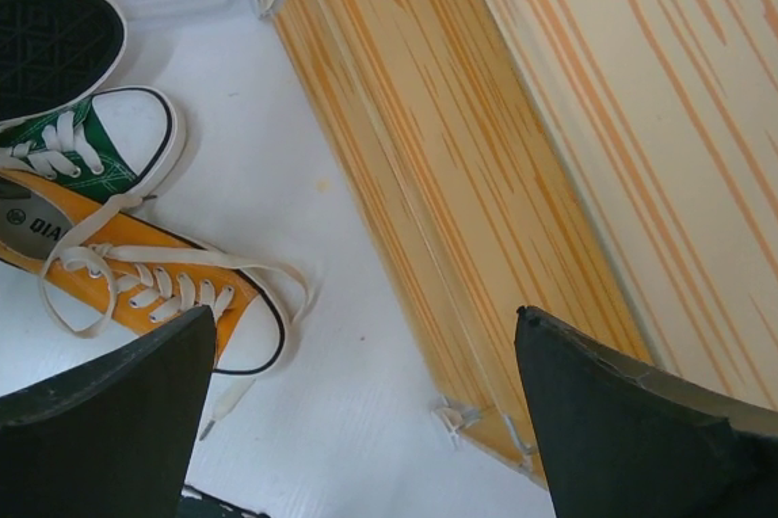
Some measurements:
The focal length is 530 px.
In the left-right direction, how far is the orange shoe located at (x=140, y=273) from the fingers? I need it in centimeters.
Left: 15.5 centimeters
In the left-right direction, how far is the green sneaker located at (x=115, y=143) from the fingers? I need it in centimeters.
Left: 19.1 centimeters
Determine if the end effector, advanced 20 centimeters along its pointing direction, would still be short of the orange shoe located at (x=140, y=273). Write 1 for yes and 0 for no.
0
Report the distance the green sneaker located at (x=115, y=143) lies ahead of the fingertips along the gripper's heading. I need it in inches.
Roughly 9.4 inches
